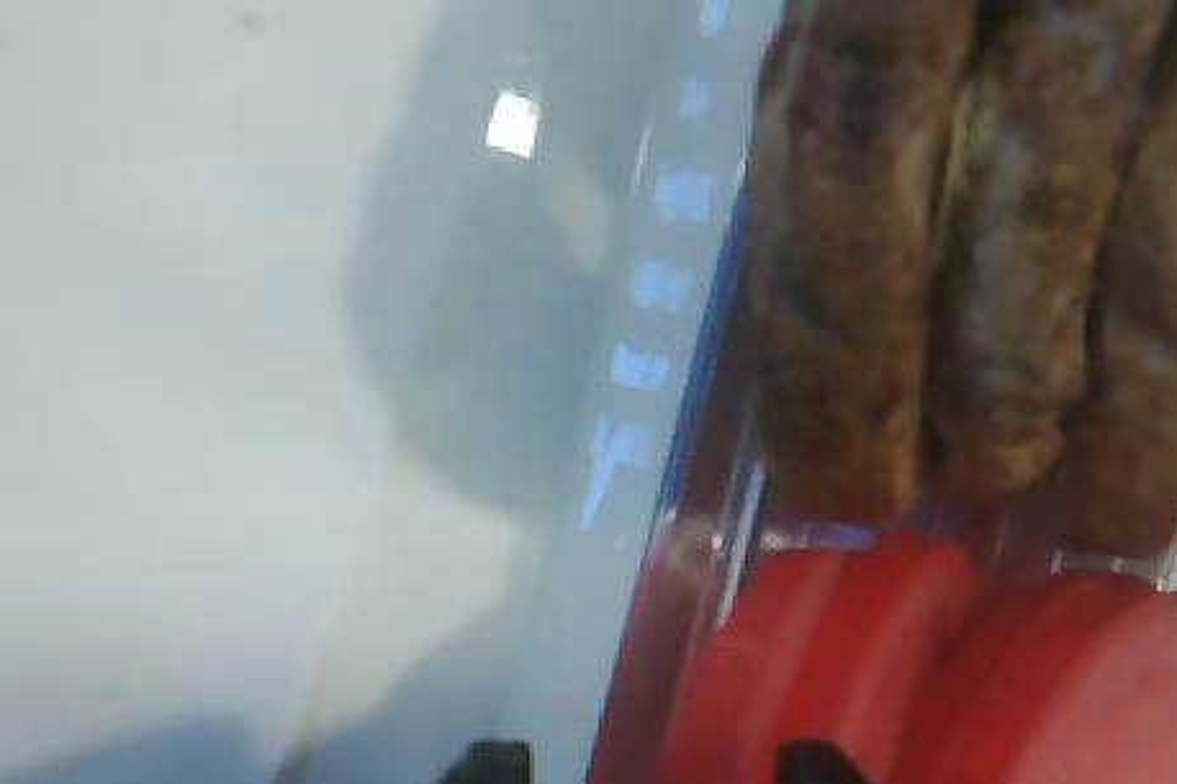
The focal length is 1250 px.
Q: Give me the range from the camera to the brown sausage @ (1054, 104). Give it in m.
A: Roughly 0.114 m
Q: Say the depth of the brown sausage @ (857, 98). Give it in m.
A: Roughly 0.103 m
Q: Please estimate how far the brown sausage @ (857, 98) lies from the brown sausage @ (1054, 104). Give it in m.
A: Roughly 0.023 m
